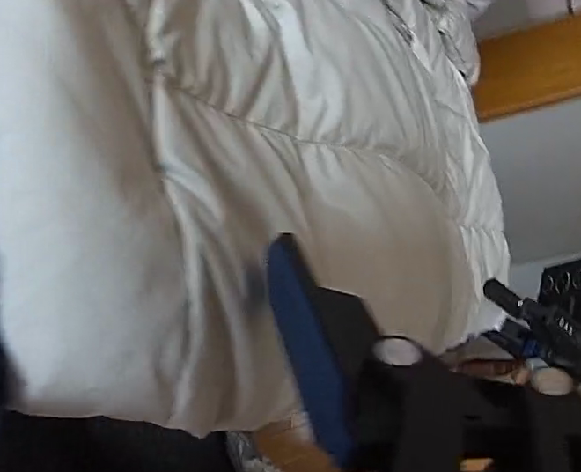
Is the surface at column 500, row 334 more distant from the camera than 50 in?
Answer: No
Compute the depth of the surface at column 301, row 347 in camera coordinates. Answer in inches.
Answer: Approximately 3.9 in
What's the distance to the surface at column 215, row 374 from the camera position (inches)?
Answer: Approximately 4.4 in
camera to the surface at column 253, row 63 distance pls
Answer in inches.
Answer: Approximately 5.9 in
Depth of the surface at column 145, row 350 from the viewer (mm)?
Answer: Approximately 95 mm
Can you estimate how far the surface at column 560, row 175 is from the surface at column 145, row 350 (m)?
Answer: Approximately 2.765 m
